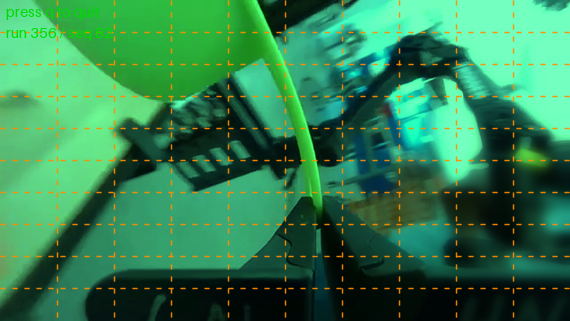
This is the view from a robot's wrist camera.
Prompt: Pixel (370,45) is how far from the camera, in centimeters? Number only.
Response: 511

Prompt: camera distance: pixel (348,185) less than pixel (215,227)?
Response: Nope.

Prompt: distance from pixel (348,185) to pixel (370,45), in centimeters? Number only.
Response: 279

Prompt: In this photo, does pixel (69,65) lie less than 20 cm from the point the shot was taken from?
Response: Nope.

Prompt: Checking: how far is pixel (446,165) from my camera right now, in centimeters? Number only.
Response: 380

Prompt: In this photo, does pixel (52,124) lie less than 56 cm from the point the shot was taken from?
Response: Yep.

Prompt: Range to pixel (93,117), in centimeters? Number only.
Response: 28

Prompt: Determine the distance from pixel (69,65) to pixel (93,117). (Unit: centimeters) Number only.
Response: 5

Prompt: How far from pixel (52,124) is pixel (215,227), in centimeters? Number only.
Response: 151

